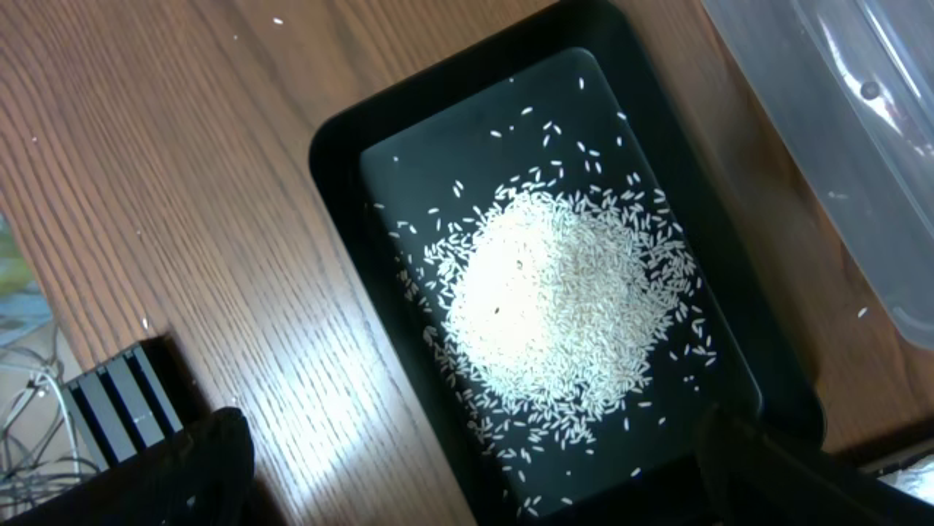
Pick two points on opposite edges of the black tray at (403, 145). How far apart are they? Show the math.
Actual size: about 19.7 cm
Opposite edges: (407, 372), (724, 215)
Size in the image = sqrt((724 - 407)^2 + (372 - 215)^2) = 354 px
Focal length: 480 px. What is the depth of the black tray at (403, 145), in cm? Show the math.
Distance from the camera = focal length * actual size / size in the image = 480 * 19.7 / 354 = 26.7 cm
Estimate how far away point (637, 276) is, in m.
0.279
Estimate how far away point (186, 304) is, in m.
0.299
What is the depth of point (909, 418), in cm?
27.3
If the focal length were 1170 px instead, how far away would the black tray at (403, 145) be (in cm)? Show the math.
Distance from the camera = focal length * actual size / size in the image = 1170 * 19.7 / 354 = 65.1 cm
